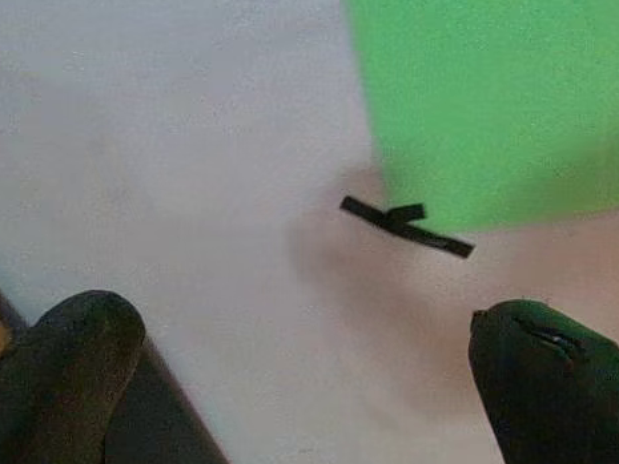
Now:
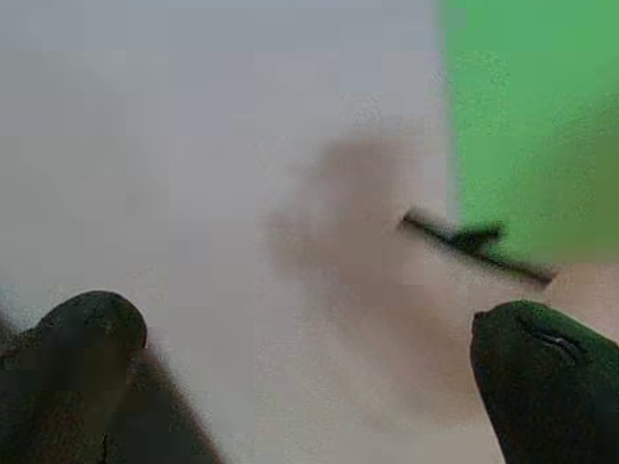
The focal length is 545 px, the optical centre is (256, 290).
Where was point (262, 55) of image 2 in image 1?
[216, 65]
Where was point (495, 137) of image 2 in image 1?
[409, 123]
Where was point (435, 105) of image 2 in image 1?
[358, 99]
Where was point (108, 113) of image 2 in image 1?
[95, 119]
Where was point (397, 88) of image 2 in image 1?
[325, 86]
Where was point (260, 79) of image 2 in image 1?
[216, 84]
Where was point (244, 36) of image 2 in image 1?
[200, 51]
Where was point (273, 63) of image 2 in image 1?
[225, 71]
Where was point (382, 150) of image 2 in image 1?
[320, 139]
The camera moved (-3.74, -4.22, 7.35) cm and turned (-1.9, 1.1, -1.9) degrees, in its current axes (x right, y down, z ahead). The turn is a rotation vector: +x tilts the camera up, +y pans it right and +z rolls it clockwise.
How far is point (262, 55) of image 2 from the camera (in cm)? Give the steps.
Match in image 1: (216, 65)
Lens distortion: small
Corrected for the turn = (216, 65) rotated by (1.9, -1.1, 1.9) degrees = (213, 42)
Shift in x = 213 - 262 = -49 px
Pixels from centre = 213 - 256 = -43 px
Depth = (focal length × move right - pixels from centre × move ahead) / shift = (545 × (-3.74) - (-43) × 7.35) / (-49) = (-2038.3 - (-316.05)) / (-49) = -1722.25 / (-49) = 35.1 cm
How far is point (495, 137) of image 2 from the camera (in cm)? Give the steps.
Match in image 1: (409, 123)
Lens distortion: small
Corrected for the turn = (409, 123) rotated by (1.9, -1.1, 1.9) degrees = (405, 109)
Shift in x = 405 - 495 = -90 px
Pixels from centre = 405 - 256 = 149 px
Depth = (focal length × move right - pixels from centre × move ahead) / shift = (545 × (-3.74) - 149 × 7.35) / (-90) = (-2038.3 - 1095.15) / (-90) = -3133.45 / (-90) = 34.8 cm
